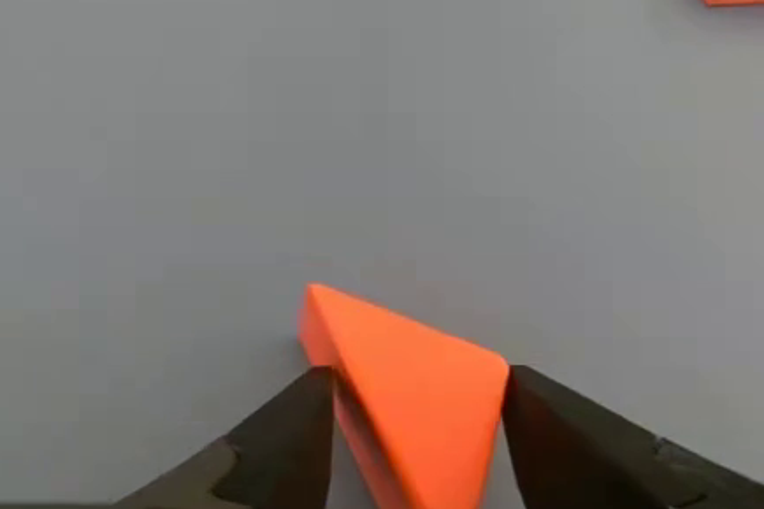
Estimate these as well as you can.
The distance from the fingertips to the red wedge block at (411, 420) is 0.017 m.
